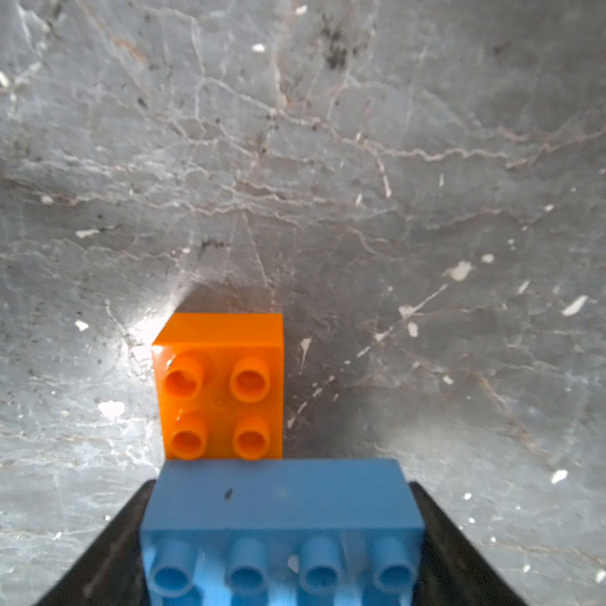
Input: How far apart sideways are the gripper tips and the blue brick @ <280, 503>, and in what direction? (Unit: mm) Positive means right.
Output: -2
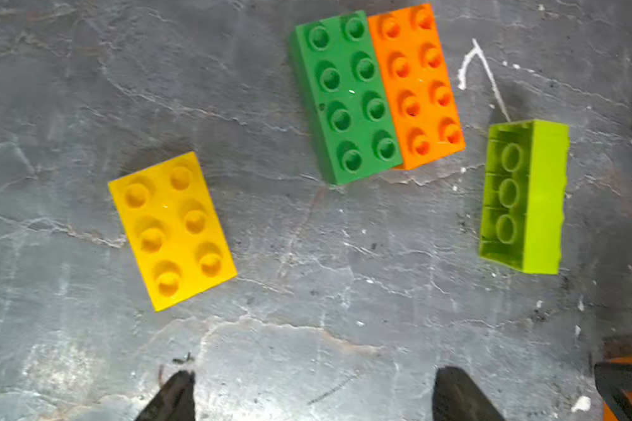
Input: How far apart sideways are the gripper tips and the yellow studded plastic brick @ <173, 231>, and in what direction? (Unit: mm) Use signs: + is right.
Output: -54
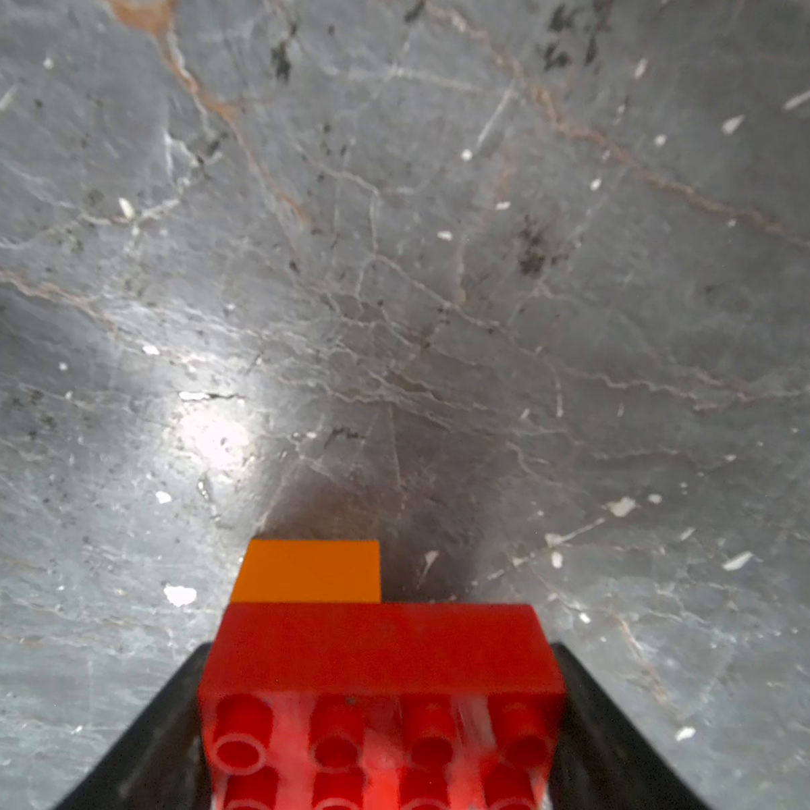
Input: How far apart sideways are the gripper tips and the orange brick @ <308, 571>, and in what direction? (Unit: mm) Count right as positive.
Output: -18
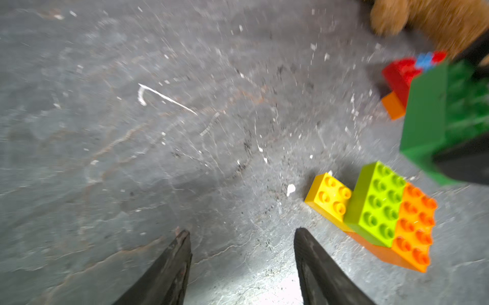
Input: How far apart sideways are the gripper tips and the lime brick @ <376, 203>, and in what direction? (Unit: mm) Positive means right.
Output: 118
